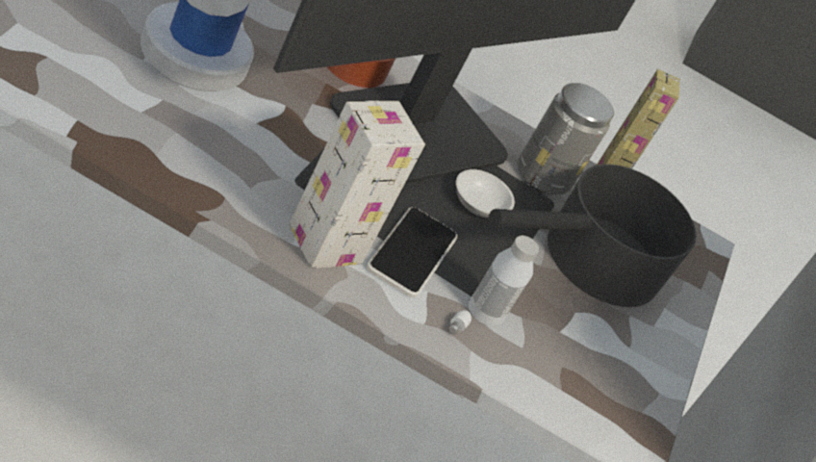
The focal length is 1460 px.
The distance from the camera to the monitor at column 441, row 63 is 1.9 m.
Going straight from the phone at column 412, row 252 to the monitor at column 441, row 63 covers 0.3 m.
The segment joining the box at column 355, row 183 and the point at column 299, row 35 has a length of 0.2 m.
